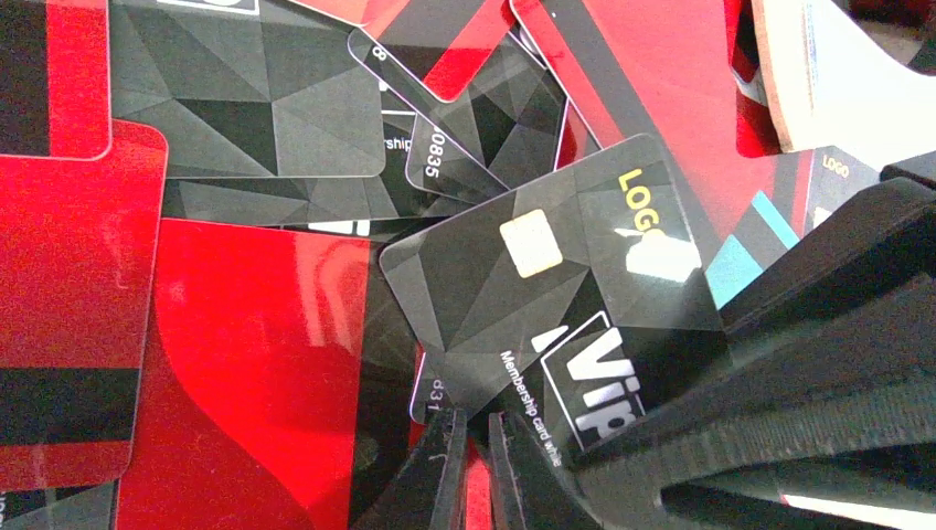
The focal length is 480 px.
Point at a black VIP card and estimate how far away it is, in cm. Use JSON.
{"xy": [554, 278], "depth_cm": 8.9}
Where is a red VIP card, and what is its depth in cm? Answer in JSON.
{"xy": [80, 209], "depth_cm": 6.9}
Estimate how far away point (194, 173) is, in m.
0.076
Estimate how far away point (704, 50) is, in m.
0.129
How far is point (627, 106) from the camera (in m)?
0.116
